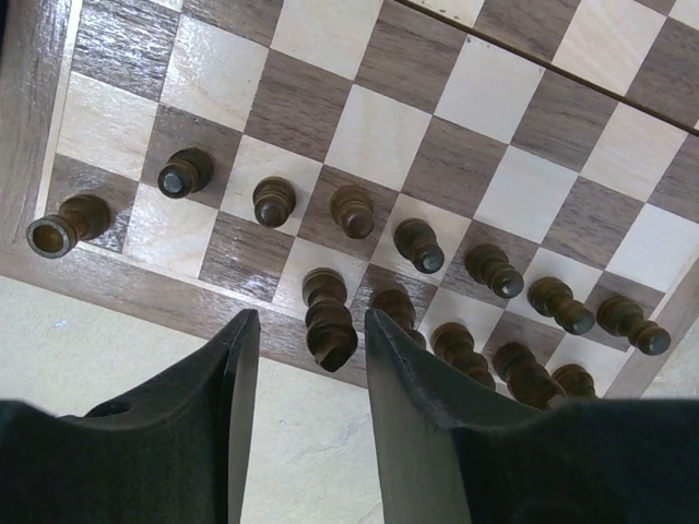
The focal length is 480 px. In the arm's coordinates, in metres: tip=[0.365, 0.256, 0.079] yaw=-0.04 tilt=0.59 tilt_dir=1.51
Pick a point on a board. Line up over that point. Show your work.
Board: pixel (364, 97)
Where the gripper would land: (311, 288)
Gap right in the image: about 0.018 m
Gap up in the image: about 0.067 m
Image right, in the arm's axes = (cos(yaw), sin(yaw)) = (cos(-0.04), sin(-0.04)) = (0.999, -0.040)
Image up, in the arm's axes = (-sin(yaw), cos(yaw)) = (0.040, 0.999)
Move = gap right * image right + gap up * image up = 0.018 * (0.999, -0.040) + 0.067 * (0.040, 0.999) = (0.021, 0.066) m
Goal = tip + move = (0.365, 0.256) + (0.021, 0.066) = (0.386, 0.322) m
Distance to move = sqrt(0.021^2 + 0.066^2) = 0.069 m
Lined up before moving (within 0.02 m)? 0.069 >= 0.02, so no
